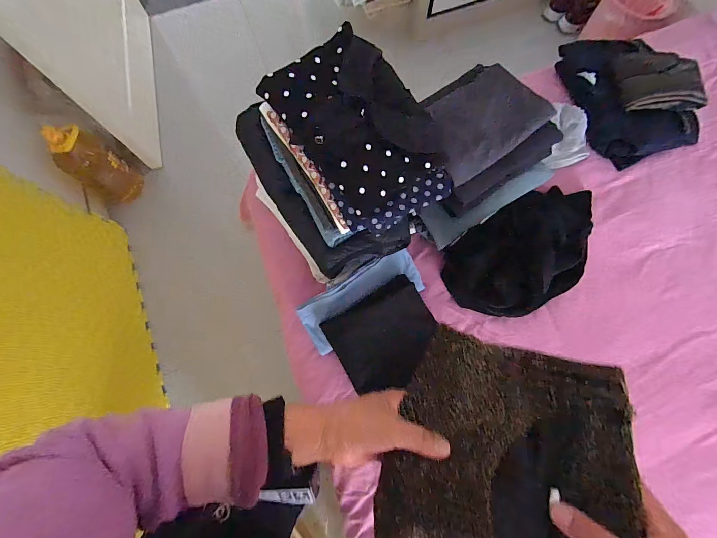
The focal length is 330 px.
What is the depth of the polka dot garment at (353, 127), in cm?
50.9
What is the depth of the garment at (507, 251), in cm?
68.6
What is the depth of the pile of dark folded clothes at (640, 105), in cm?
81.2
